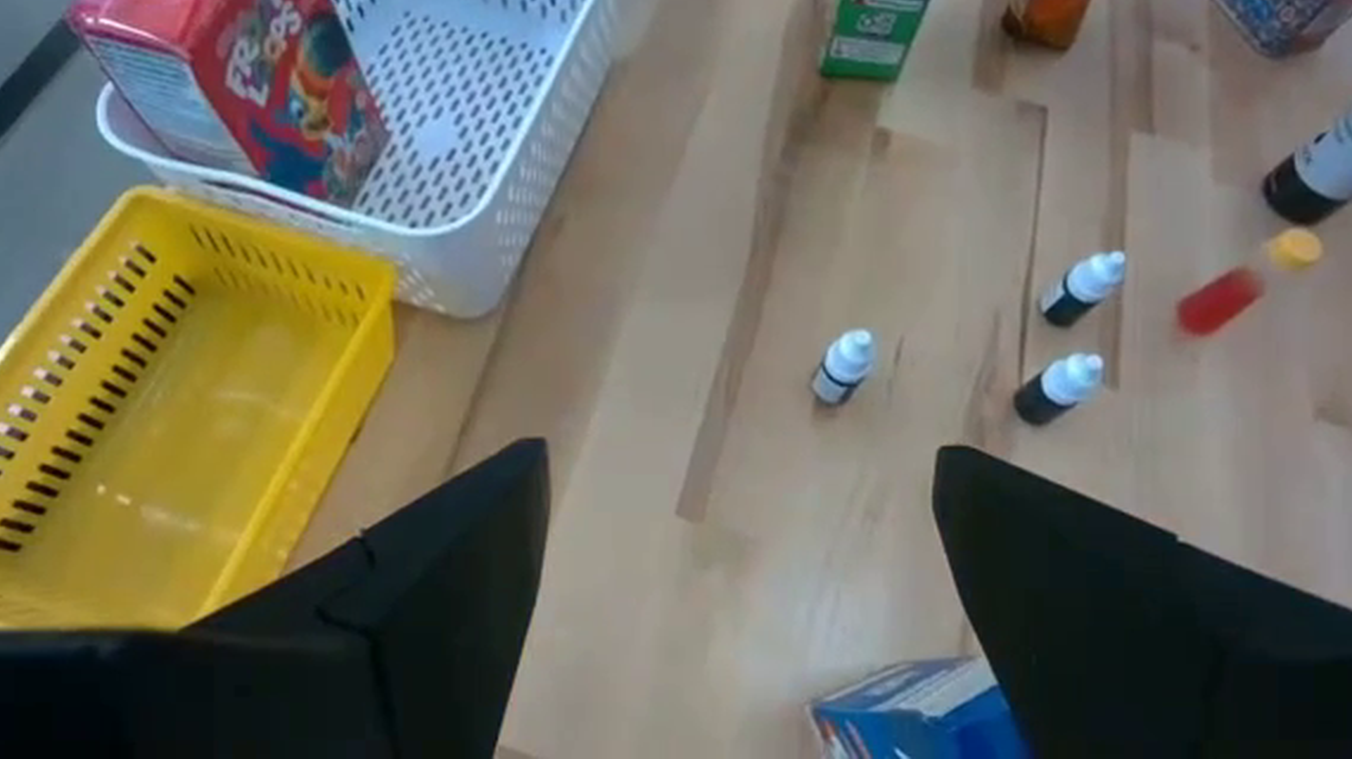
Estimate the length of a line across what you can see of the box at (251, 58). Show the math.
Actual span ≈ 7.7 cm
Edge pixels: (151, 129), (332, 2)
Span in pixels = √((332 - 151)² + (129 - 2)²) = 221 px
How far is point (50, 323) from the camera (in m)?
0.269
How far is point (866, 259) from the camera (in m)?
0.361
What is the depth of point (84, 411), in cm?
28.9
